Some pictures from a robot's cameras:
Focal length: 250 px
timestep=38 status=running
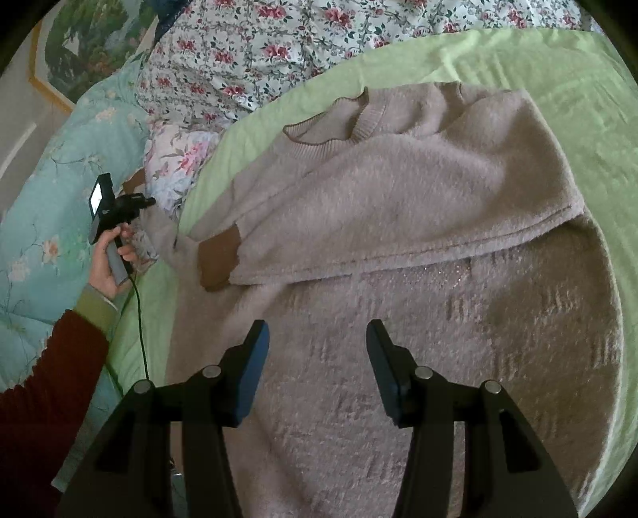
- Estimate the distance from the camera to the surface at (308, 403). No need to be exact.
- 0.17 m
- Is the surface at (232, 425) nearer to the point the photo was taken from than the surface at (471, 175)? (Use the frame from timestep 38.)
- yes
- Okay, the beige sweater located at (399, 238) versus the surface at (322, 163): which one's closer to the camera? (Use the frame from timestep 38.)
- the beige sweater located at (399, 238)
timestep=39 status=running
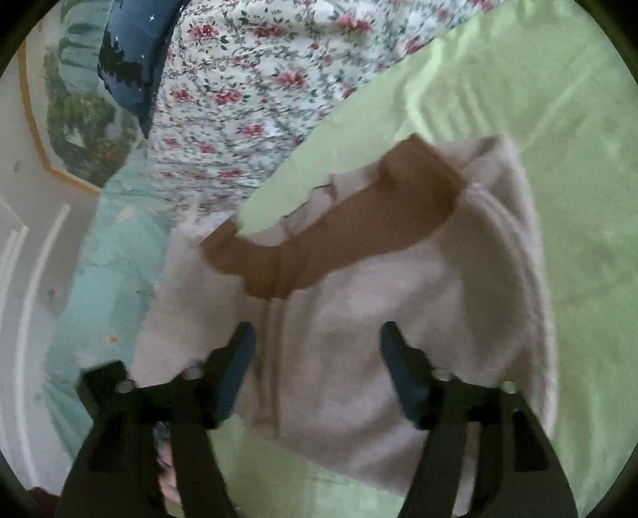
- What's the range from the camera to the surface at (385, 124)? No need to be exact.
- 0.27 m
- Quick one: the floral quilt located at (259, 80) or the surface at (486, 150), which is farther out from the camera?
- the floral quilt located at (259, 80)
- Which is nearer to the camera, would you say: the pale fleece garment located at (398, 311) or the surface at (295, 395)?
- the pale fleece garment located at (398, 311)
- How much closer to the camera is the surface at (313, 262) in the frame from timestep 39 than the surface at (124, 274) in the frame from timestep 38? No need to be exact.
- 0.05 m
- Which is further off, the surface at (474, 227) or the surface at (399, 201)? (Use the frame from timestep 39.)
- the surface at (399, 201)
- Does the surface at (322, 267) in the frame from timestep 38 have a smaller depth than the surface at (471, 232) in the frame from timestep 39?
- no
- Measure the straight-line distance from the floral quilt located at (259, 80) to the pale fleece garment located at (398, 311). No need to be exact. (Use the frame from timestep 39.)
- 0.43 m
